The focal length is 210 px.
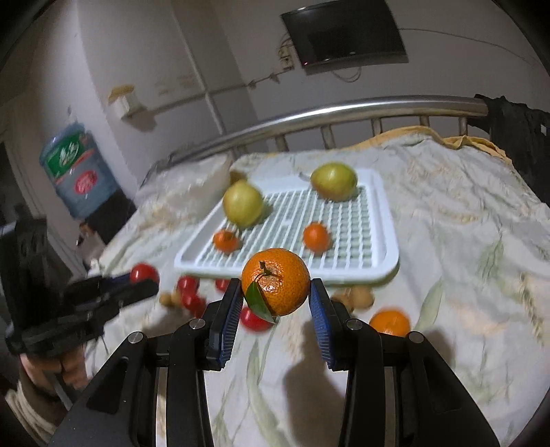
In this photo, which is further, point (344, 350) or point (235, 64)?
point (235, 64)

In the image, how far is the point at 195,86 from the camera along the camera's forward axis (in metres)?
0.935

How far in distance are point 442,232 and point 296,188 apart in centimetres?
28.6

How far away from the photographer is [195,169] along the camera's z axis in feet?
1.399

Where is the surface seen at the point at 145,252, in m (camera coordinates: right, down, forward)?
(-0.292, 0.052, 0.421)

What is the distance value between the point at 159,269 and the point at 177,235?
0.106 metres

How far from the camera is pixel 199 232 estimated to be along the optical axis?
36.0cm

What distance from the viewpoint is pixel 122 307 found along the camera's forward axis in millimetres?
132

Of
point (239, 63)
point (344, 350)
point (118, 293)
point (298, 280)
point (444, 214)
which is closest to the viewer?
point (344, 350)

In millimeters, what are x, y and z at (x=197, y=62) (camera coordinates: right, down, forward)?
(-452, -1007, 919)

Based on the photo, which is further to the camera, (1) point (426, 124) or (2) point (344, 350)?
(1) point (426, 124)

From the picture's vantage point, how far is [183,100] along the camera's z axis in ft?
2.861

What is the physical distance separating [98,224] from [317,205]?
823mm

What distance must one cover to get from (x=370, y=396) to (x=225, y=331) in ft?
0.192

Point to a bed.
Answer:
(464, 213)

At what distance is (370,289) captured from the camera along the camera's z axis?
0.683 feet

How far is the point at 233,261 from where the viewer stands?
306 millimetres

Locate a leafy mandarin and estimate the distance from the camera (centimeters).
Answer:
[275,282], 10.4 centimeters

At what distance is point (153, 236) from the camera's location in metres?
0.474
